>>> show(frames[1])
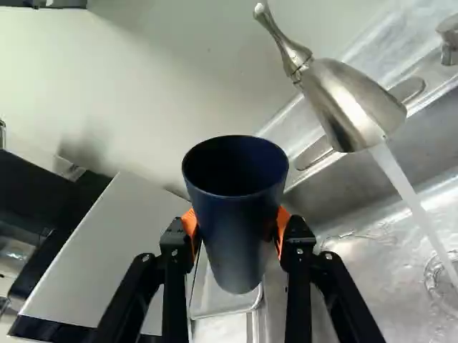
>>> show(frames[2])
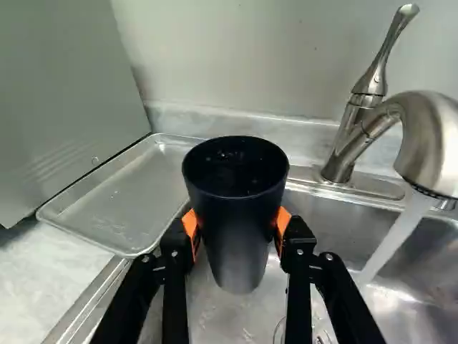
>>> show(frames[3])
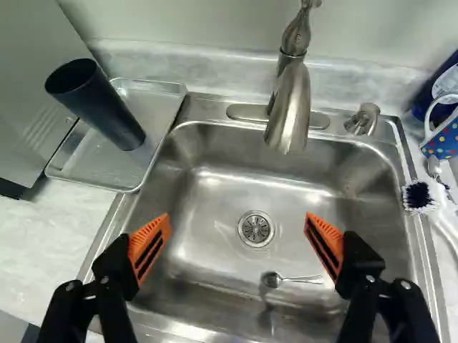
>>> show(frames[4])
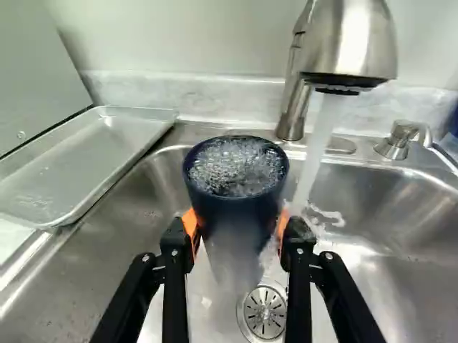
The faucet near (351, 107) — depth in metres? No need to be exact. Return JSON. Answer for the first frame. {"value_m": 0.12}
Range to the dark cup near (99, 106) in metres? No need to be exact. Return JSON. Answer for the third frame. {"value_m": 0.29}
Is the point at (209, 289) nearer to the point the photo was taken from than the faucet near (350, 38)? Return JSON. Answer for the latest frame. {"value": false}
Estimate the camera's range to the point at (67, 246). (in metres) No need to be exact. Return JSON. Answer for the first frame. {"value_m": 0.32}
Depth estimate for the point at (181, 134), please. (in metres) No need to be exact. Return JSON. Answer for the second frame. {"value_m": 0.51}
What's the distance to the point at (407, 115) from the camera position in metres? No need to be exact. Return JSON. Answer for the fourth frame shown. {"value_m": 0.35}
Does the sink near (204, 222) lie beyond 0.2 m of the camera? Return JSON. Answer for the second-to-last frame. {"value": true}
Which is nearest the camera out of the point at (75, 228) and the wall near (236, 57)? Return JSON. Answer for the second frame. {"value": "point at (75, 228)"}
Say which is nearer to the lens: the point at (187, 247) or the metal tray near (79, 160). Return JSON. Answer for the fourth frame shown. {"value": "point at (187, 247)"}
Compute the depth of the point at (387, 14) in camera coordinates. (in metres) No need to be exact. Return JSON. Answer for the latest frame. {"value_m": 0.08}
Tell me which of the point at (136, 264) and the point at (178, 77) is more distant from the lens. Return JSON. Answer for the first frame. {"value": "point at (178, 77)"}
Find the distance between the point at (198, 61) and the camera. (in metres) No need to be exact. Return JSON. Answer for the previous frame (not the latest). {"value_m": 0.43}
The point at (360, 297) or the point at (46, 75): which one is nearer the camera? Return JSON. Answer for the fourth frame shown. {"value": "point at (360, 297)"}
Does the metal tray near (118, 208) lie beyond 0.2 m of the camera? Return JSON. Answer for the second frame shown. {"value": true}
